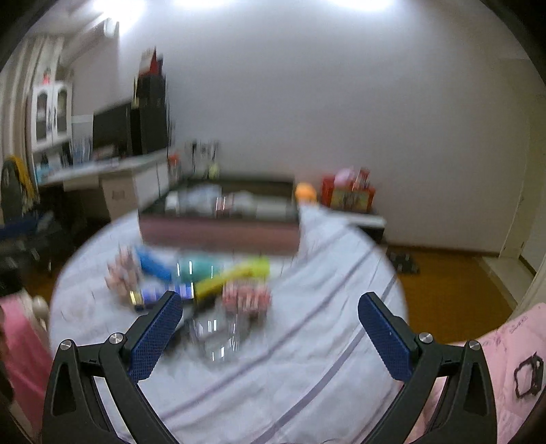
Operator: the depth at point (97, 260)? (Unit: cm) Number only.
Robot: 26.9
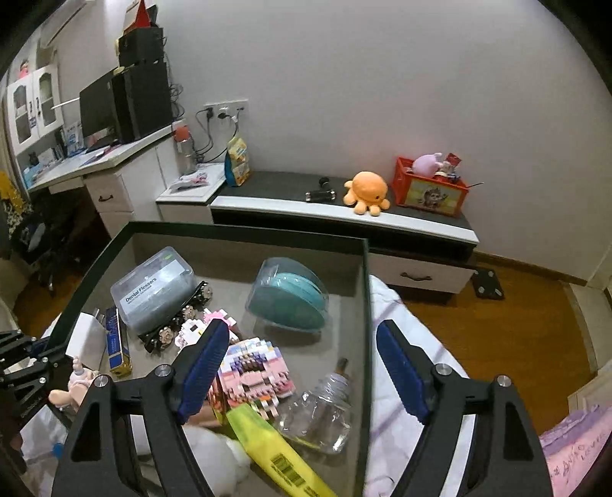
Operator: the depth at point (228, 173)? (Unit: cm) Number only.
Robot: 100.2
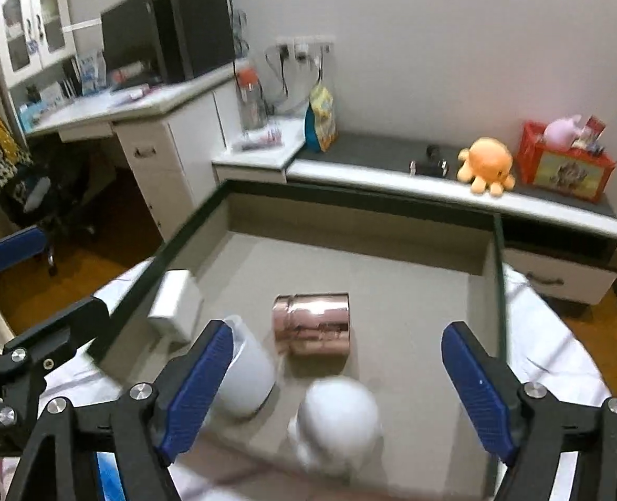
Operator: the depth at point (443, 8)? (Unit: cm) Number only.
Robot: 78.4
